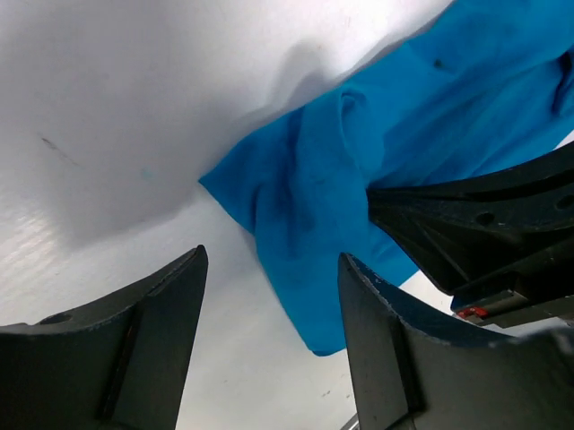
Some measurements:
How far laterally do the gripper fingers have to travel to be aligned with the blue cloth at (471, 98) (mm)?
126 millimeters right
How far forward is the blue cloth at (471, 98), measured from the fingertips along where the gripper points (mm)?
126 millimeters
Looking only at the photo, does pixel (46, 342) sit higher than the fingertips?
no
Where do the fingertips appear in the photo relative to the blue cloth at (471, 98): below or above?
below
